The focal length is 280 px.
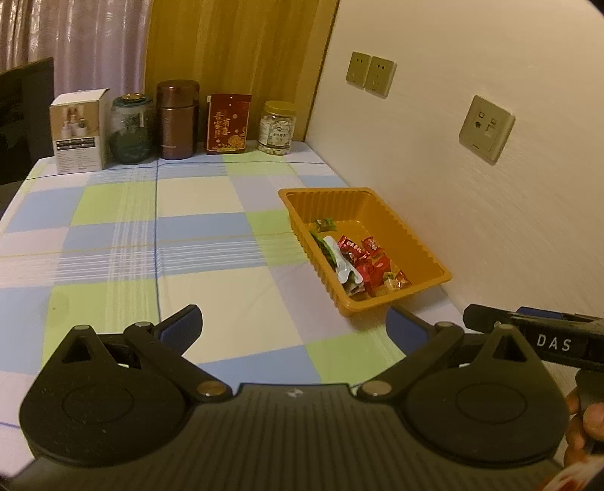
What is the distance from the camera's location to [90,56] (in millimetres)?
951

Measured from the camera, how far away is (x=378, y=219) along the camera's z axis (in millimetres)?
550

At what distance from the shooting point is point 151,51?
533 mm

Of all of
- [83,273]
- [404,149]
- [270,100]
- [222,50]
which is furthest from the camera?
[270,100]

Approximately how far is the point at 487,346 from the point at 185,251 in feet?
1.436

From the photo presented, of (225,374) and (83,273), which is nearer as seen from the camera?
(225,374)

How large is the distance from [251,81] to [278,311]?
637 millimetres

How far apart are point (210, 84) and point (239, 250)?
0.500 m

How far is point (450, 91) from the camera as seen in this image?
1.306 ft

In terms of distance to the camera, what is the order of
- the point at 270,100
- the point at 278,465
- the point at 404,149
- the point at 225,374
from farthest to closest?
1. the point at 270,100
2. the point at 404,149
3. the point at 225,374
4. the point at 278,465

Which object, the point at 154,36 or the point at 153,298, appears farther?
the point at 154,36

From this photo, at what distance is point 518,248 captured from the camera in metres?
0.331

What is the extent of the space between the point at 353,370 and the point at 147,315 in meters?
0.279

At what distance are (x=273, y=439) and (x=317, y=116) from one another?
877 millimetres

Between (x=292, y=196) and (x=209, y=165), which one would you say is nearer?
(x=292, y=196)

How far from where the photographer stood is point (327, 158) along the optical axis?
0.794 m

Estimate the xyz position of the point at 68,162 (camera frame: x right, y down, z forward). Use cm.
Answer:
(-54.8, -18.6, 50.6)

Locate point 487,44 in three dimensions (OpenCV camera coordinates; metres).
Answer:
(0.321, -0.321, 0.298)

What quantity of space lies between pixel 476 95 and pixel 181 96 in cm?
62.1

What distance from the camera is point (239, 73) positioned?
0.673 meters

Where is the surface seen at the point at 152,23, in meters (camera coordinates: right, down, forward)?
(-0.352, -0.536, 0.482)

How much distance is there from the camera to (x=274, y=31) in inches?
24.43

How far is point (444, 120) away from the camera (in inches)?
16.84
